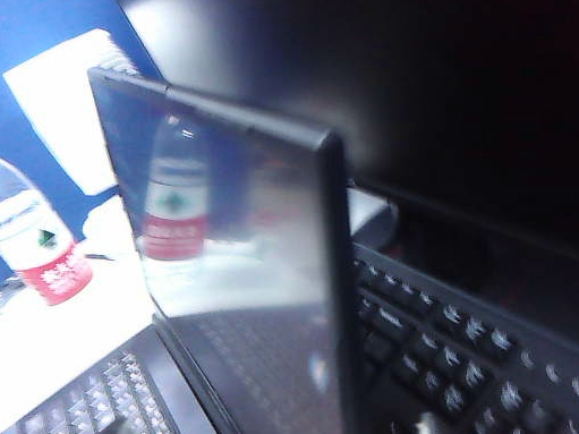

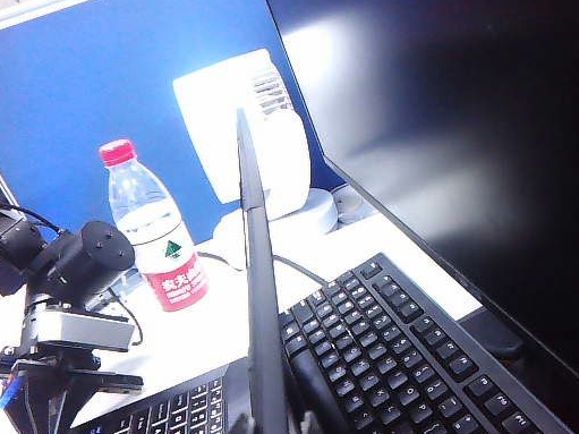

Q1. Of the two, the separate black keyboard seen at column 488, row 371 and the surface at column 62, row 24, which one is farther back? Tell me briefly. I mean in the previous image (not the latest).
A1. The surface at column 62, row 24 lies farther out.

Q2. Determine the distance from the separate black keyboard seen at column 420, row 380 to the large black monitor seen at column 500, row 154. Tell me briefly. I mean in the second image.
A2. roughly 8.8 inches

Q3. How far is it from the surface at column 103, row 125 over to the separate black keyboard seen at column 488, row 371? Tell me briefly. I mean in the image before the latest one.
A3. About 13.0 inches apart.

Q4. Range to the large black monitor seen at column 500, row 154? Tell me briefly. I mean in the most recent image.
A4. 7.5 inches.

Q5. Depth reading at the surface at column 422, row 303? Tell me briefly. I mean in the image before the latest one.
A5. Looks like 13.6 inches.

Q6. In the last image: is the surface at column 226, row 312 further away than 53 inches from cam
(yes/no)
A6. No

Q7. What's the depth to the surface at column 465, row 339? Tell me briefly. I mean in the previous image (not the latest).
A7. The camera is 12.2 inches from the surface at column 465, row 339.

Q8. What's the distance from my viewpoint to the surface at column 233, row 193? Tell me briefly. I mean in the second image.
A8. Looks like 30.5 inches.

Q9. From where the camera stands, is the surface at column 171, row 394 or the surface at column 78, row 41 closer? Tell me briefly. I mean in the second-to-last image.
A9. It looks like the surface at column 171, row 394 is nearer.

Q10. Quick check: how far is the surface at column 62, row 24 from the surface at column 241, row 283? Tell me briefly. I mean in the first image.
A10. That's roughly 26.8 inches.

